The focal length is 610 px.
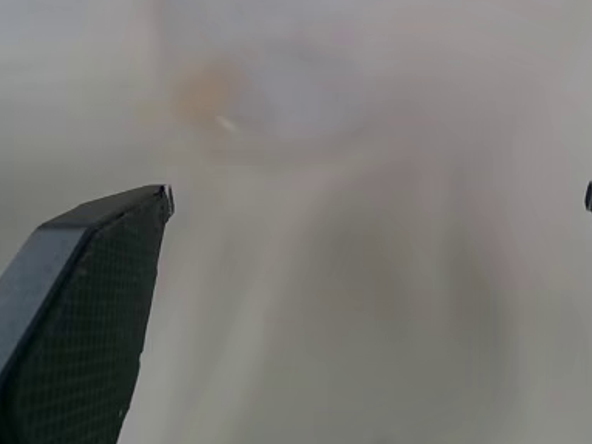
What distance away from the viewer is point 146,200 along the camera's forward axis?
95mm

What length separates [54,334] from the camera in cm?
6.6

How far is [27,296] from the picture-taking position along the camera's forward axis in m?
0.067

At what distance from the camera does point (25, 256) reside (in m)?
0.073

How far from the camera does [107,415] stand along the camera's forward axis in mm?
79

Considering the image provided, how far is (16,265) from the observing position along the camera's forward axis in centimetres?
7.2

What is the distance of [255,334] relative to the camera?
0.686 feet
